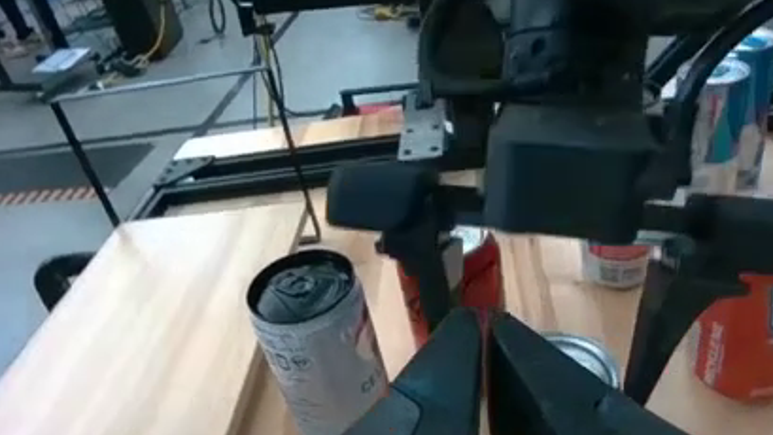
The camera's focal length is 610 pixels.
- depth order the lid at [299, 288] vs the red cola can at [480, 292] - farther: the red cola can
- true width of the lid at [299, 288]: 5 cm
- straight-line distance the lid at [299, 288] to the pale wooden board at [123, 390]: 20 cm
